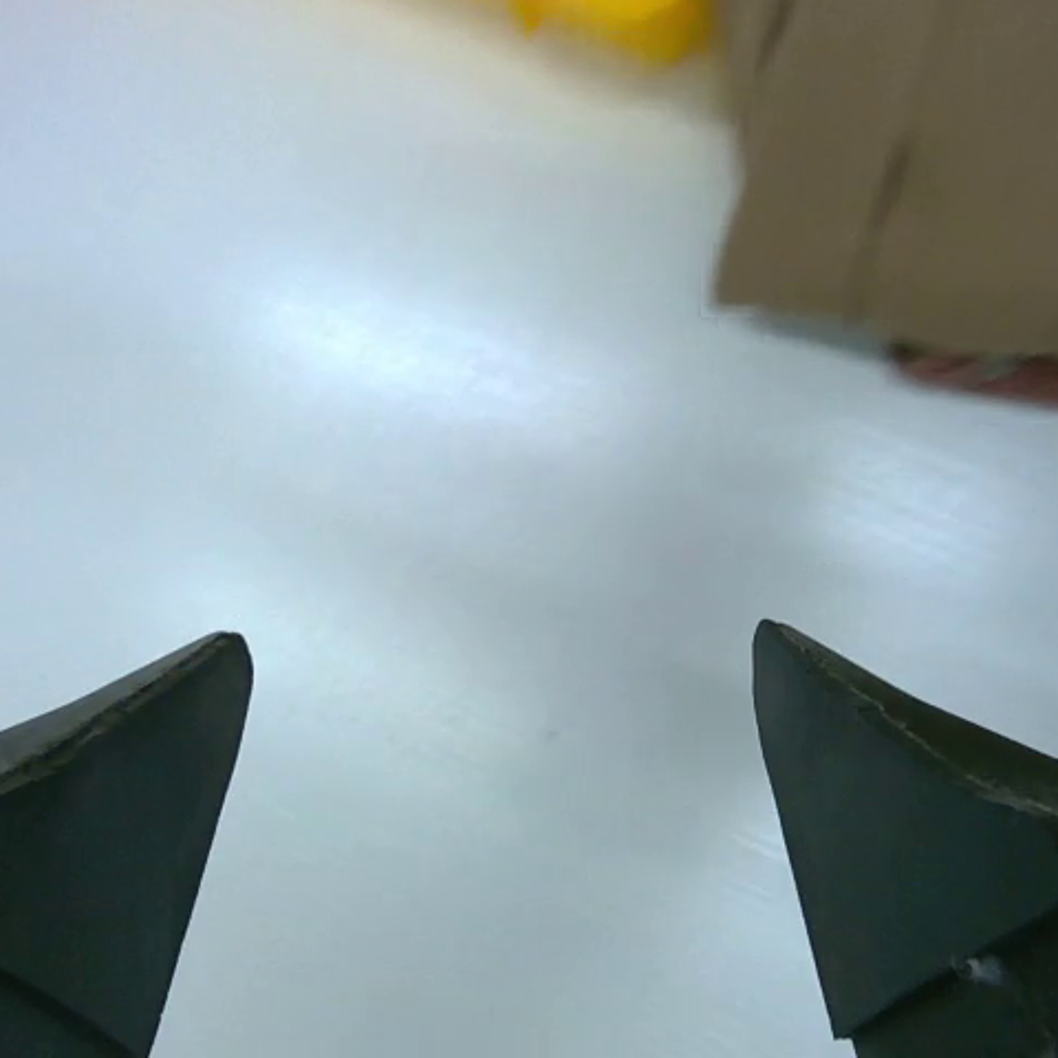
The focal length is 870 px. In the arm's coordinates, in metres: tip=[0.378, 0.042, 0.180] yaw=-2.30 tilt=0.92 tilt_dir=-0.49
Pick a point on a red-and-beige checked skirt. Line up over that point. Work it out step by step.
Red-and-beige checked skirt: pixel (1054, 382)
Going straight down, the gripper lands at: (651, 590)
Offset right in the picture ≈ 0.127 m
Offset up in the picture ≈ 0.065 m
Picture right, in the arm's axes = (cos(yaw), sin(yaw)) = (cos(-2.30), sin(-2.30)) = (-0.666, -0.746)
Picture up, in the arm's axes = (-sin(yaw), cos(yaw)) = (0.746, -0.666)
Move = offset right × picture right + offset up × picture up = 0.127 × (-0.666, -0.746) + 0.065 × (0.746, -0.666) = (-0.036, -0.138) m
Goal = tip + move = (0.378, 0.042) + (-0.036, -0.138) = (0.342, -0.096) m
Length of the move = √((-0.036)² + (-0.138)²) = 0.143 m
Lined up already (within 0.02 m)? 0.143 ≥ 0.02, so no
